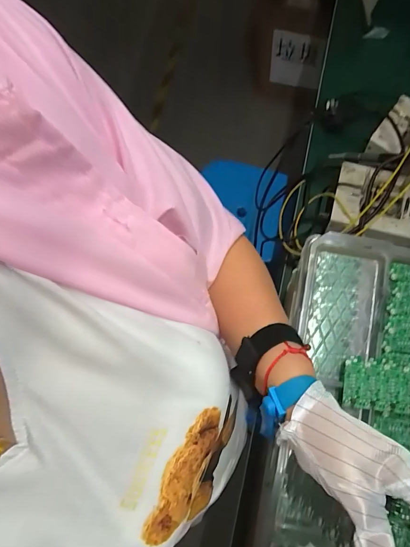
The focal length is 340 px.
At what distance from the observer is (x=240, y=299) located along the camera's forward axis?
319 millimetres

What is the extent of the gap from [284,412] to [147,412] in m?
0.096

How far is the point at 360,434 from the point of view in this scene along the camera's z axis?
7.72 inches

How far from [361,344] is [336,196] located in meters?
0.292

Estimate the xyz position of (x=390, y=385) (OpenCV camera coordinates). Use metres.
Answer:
(0.215, 0.129, 0.352)

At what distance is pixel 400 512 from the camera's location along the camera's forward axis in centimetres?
16.8

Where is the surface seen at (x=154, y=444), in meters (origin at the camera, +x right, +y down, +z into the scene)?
(-0.031, 0.109, 0.205)

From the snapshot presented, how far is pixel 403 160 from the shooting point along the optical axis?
0.566m

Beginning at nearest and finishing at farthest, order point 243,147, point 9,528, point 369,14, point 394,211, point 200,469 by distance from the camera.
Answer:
point 9,528, point 200,469, point 394,211, point 369,14, point 243,147

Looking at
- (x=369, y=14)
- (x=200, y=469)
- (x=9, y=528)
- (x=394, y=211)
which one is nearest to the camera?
(x=9, y=528)

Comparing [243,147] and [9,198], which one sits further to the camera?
[243,147]

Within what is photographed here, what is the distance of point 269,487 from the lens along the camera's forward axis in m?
0.351

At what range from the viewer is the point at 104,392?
191 mm

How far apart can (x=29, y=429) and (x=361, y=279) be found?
40.6 cm

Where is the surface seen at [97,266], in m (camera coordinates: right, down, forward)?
(-0.054, 0.000, 0.194)

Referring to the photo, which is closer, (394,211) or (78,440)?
(78,440)

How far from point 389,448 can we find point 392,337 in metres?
0.237

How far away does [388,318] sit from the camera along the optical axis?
0.402 m

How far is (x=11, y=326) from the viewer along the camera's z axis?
170 mm

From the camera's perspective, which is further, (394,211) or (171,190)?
(394,211)

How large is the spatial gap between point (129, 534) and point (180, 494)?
0.128 feet

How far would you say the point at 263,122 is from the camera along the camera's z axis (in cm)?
142.0

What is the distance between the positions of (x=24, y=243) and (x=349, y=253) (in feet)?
1.250
